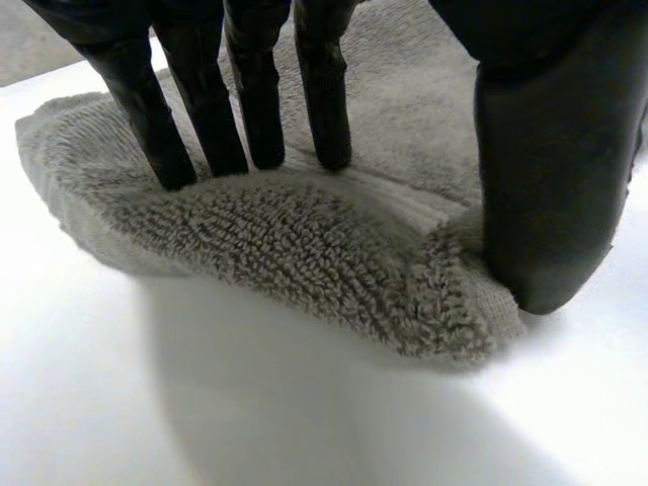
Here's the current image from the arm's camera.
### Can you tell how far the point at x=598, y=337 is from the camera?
approximately 7.7 in

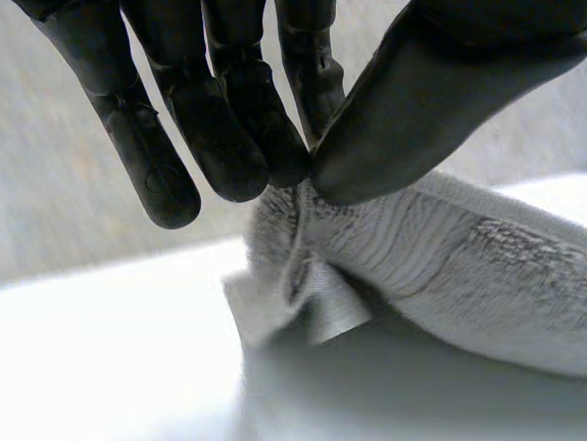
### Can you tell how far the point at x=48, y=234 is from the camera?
approximately 21.6 in

